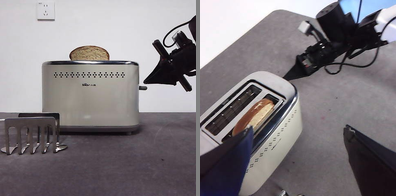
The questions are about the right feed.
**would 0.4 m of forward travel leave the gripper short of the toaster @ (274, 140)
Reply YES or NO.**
NO.

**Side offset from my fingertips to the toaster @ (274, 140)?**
Best guess: 5.1 cm left.

